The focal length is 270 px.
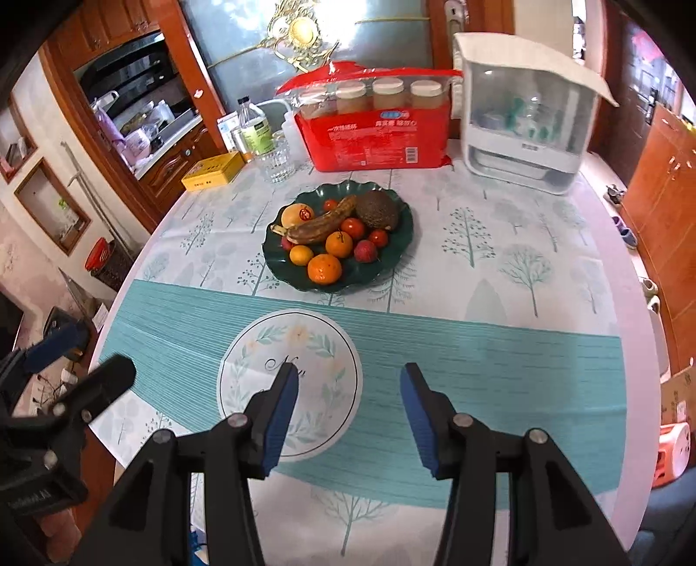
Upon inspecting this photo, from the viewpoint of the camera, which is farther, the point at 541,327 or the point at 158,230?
the point at 158,230

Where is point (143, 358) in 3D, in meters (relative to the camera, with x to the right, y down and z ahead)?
(-0.381, 0.110, 0.375)

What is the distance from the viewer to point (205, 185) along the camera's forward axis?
2.051ft

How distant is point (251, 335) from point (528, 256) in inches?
17.24

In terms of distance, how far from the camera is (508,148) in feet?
1.170

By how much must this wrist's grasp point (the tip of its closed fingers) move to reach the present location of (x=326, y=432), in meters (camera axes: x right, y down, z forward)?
(-0.027, 0.117, 0.149)

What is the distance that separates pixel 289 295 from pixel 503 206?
15.95 inches

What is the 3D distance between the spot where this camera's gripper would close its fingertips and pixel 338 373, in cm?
19.2

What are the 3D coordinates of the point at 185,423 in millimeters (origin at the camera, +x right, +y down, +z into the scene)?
(-240, 182, 305)

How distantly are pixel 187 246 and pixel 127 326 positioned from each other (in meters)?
0.229

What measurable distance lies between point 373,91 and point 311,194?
22.9 cm

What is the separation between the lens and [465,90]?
322 millimetres

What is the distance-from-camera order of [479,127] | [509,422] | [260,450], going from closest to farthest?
[260,450]
[509,422]
[479,127]

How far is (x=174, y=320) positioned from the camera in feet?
1.330

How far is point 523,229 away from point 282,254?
0.407 m

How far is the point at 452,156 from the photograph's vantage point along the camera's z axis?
505 mm

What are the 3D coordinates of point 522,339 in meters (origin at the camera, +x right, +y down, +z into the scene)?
(0.223, 0.051, 0.287)

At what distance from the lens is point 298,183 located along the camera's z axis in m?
0.538

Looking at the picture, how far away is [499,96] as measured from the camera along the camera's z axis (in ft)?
1.098

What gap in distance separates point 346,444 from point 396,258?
24.4 cm

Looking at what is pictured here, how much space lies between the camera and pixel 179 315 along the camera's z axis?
0.408 metres

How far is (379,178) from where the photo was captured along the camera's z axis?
495 mm

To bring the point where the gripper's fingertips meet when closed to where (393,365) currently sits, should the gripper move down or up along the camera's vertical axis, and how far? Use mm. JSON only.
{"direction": "down", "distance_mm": 42}

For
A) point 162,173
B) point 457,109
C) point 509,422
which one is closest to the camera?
point 509,422

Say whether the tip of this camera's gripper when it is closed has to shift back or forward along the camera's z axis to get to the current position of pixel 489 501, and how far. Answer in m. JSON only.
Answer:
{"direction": "back", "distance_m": 0.086}

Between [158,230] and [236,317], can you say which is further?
[158,230]
